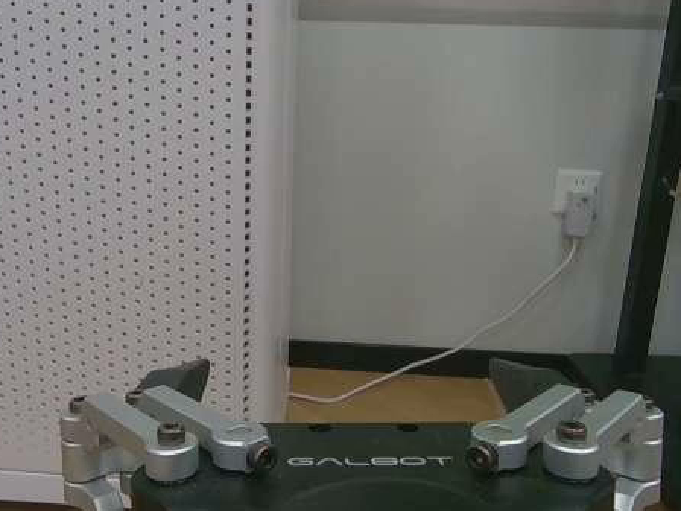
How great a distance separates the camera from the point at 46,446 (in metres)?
0.718

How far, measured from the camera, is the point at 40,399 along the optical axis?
0.701m

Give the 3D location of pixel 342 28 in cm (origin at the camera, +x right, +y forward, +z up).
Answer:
(0.4, 107.2, 41.3)

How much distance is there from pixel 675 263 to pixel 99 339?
105.5 cm

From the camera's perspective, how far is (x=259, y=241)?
0.651m

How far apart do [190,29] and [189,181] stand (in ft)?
0.504

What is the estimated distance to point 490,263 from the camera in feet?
3.902

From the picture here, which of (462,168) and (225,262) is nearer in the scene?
(225,262)

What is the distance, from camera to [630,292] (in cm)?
106.6

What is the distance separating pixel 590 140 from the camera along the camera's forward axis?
111.7 cm

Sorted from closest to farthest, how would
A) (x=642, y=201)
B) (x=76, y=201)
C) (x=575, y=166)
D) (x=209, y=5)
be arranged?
1. (x=209, y=5)
2. (x=76, y=201)
3. (x=642, y=201)
4. (x=575, y=166)

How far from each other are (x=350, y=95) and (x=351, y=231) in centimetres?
26.3

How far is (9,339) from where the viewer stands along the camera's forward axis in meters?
0.682

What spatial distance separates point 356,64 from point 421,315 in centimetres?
51.0

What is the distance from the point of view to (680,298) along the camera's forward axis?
1.192 meters

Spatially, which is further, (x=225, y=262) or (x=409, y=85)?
(x=409, y=85)

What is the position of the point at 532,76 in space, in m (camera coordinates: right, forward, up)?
(0.350, 1.088, 0.326)
